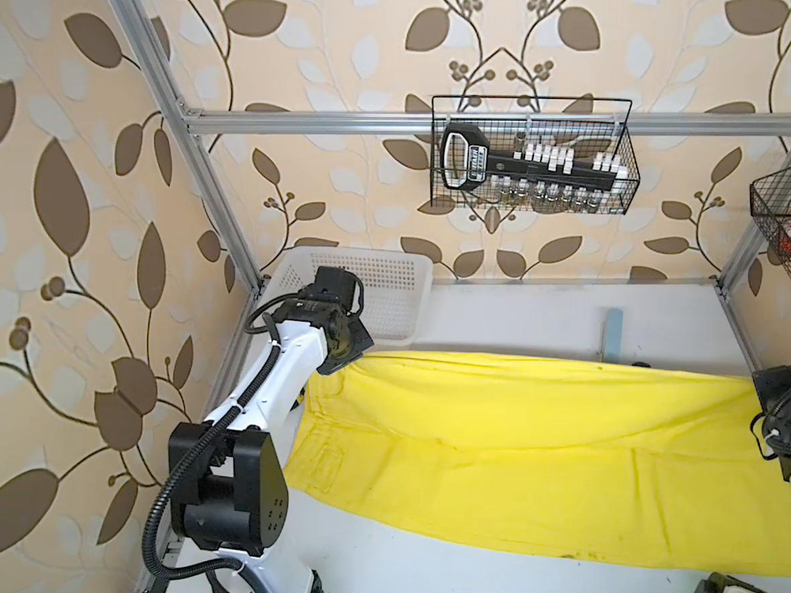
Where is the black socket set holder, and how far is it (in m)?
(468, 158), 0.862 m
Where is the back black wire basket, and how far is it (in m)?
(569, 153), 0.829 m
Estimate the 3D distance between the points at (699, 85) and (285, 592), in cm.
104.3
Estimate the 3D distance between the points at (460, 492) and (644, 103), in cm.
79.3
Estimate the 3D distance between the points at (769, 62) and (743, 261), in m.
0.467
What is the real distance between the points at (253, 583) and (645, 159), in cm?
98.3
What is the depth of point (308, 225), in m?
1.132
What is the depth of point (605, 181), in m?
0.843
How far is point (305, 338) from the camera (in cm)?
59.5
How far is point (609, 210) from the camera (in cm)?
90.8
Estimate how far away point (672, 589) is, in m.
0.802
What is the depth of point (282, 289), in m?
1.113
